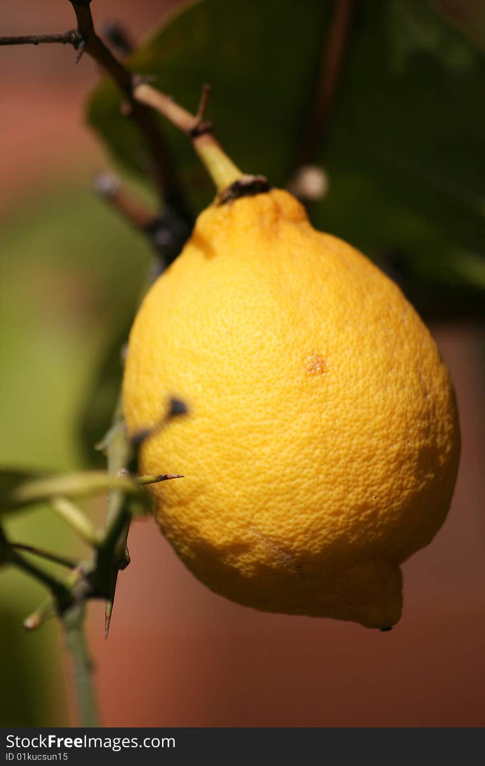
### What would you say the width of the yellow lemon located at (292, 416) is? [inches]
2.5 inches

### How far does the lemon stem located at (194, 131) sit from the thorn located at (151, 432)? [inches]
3.8 inches

### Need the lemon stem located at (194, 131)'s length. [inches]
1.2 inches

### Please compare the thorn located at (151, 432) and the green stem located at (80, 665) and say which is nearer to the camera.
The thorn

### How far off is the yellow lemon located at (292, 416) from the green stem located at (80, 665)? [inches]
2.9 inches

